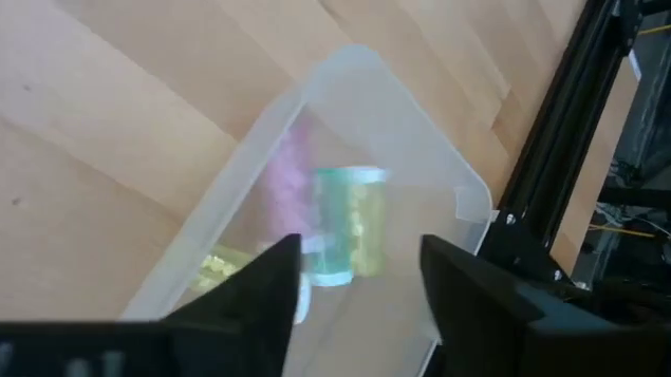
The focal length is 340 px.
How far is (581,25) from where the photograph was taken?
367mm

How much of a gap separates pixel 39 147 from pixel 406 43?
0.215 meters

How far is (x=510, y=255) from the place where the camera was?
0.277 m

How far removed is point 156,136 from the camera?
159mm

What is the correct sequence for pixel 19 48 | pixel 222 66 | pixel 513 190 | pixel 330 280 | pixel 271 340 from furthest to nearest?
pixel 513 190 → pixel 330 280 → pixel 222 66 → pixel 19 48 → pixel 271 340

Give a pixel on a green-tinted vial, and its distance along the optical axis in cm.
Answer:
[349,223], 21.1 cm

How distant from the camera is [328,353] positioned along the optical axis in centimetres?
21.9

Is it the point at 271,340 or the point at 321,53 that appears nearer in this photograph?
the point at 271,340

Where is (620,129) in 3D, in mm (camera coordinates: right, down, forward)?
(374, -78, 448)

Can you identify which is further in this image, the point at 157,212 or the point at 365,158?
the point at 365,158

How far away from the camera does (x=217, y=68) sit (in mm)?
172

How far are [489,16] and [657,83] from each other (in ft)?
11.826

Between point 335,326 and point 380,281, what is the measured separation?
0.144 feet

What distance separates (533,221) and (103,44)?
1.122ft

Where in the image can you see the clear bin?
(346, 77)

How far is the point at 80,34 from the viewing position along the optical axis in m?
0.141

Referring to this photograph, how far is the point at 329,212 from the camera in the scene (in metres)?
0.211

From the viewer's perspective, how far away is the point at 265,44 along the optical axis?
18.5cm

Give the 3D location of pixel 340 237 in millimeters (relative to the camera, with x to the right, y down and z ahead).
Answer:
(3, 29, 206)
